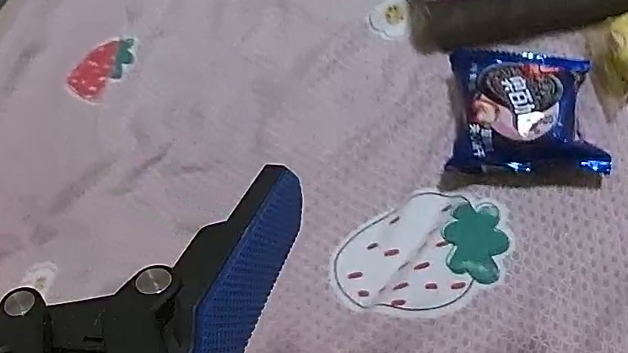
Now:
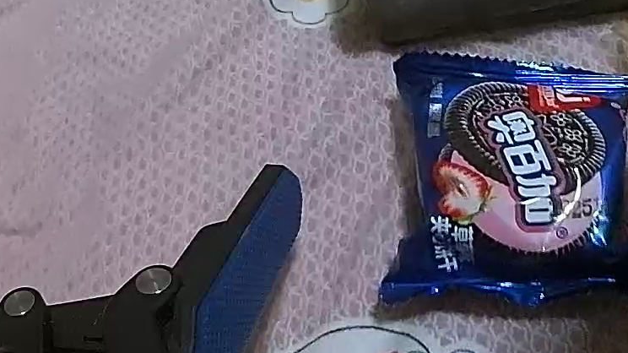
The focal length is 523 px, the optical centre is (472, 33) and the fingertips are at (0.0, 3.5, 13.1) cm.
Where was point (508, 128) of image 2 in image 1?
[511, 84]
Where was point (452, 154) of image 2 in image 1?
[481, 95]
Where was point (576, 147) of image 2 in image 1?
[548, 91]
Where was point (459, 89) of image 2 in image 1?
[486, 67]
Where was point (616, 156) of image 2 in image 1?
[569, 95]
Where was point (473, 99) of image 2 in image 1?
[493, 71]
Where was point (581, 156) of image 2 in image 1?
[549, 95]
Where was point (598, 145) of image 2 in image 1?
[559, 90]
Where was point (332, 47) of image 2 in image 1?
[411, 49]
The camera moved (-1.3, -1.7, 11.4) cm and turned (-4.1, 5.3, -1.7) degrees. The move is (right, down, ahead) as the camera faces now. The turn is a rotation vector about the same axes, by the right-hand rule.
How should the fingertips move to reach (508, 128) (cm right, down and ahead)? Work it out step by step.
In image 1: (511, 84)
Lens distortion: small
Without the rotation = (511, 84) rotated by (4.1, -5.3, 1.7) degrees = (462, 47)
Parallax in y = 47 - 128 = -81 px
Pixels from centre = 47 - 33 = 14 px
Depth = (focal length * move down - pixels from centre * move ahead) / parallax = (523 * (-1.7) - 14 * 11.4) / (-81) = (-889.1 - 159.6) / (-81) = -1048.7 / (-81) = 12.9 cm
Right of the camera = (x - centre x) * depth / focal length = (508 - 472) * 12.9 / 523 = 0.9 cm
Down from the camera = (y - centre y) * depth / focal length = (128 - 33) * 12.9 / 523 = 2.3 cm
From the fingertips = (right, down, depth) - fingertips = (0.9, 2.3, 12.9) - (0.0, 3.5, 13.1) = (0.9, -1.2, -0.2) cm
Between the fingers? maybe
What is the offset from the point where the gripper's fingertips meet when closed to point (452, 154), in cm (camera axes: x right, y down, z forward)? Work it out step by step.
In image 1: (481, 95)
Lens distortion: small
Without the rotation = (481, 95) rotated by (4.1, -5.3, 1.7) degrees = (431, 57)
Parallax in y = 57 - 154 = -97 px
Pixels from centre = 57 - 33 = 24 px
Depth = (focal length * move down - pixels from centre * move ahead) / parallax = (523 * (-1.7) - 24 * 11.4) / (-97) = (-889.1 - 273.6) / (-97) = -1162.7 / (-97) = 12.0 cm
Right of the camera = (x - centre x) * depth / focal length = (452 - 472) * 12.0 / 523 = -0.5 cm
Down from the camera = (y - centre y) * depth / focal length = (154 - 33) * 12.0 / 523 = 2.8 cm
From the fingertips = (right, down, depth) - fingertips = (-0.5, 2.8, 12.0) - (0.0, 3.5, 13.1) = (-0.5, -0.7, -1.1) cm
Between the fingers? yes
